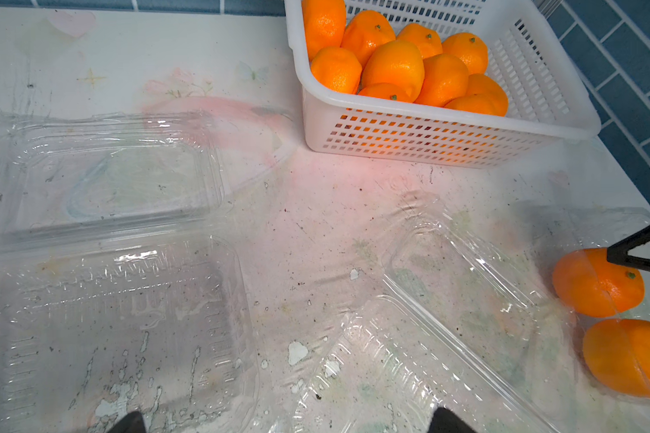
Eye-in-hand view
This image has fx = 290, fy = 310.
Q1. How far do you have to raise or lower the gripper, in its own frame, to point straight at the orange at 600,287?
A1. 8.4 cm down

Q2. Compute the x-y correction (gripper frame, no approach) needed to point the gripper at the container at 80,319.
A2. 17.6 cm to the left, 7.3 cm down

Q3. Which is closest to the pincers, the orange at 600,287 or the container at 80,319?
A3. The container

